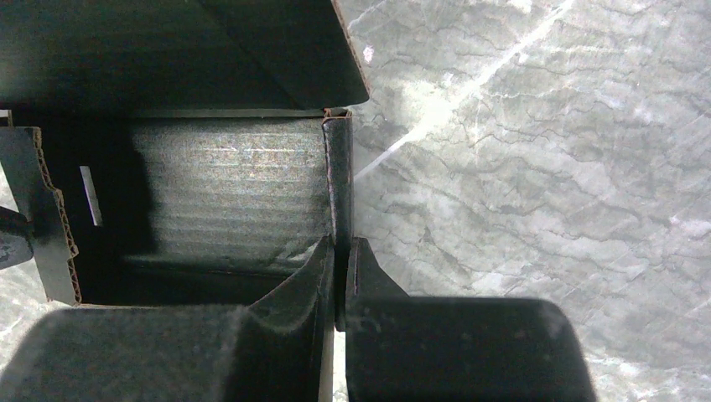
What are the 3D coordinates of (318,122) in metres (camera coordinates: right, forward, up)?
(-0.017, 0.139, 0.029)

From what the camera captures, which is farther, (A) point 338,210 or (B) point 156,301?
(B) point 156,301

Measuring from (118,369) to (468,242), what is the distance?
0.446ft

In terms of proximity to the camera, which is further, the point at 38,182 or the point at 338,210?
the point at 38,182

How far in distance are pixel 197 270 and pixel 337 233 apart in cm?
8.1

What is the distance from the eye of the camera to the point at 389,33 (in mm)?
132

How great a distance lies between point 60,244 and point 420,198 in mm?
153

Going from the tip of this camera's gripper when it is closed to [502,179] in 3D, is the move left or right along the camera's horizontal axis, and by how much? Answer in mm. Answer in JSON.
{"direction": "right", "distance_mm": 60}

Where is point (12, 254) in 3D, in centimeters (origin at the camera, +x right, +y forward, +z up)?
(-13.4, 13.8, -2.1)

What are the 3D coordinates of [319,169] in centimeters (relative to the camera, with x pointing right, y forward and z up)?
(-1.7, 14.4, 1.2)

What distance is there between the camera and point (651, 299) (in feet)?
0.474

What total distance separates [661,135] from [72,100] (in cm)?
21.0

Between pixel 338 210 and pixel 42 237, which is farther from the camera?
pixel 42 237

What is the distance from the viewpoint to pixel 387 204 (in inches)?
5.94

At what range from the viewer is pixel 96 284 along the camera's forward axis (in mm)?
163

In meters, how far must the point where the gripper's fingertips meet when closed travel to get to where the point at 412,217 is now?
0.029

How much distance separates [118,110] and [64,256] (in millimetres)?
70

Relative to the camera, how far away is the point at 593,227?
5.52 inches

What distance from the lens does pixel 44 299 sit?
0.197 meters

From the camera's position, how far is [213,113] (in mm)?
138

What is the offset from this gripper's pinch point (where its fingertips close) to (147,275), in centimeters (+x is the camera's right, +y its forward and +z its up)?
(-9.3, 1.7, -1.7)

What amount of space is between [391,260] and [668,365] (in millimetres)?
124

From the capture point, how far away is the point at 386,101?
5.48 inches

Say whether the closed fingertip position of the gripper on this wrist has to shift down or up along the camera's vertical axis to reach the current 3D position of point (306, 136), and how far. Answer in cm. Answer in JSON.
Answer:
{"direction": "up", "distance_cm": 4.3}

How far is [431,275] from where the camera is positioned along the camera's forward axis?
6.16 inches
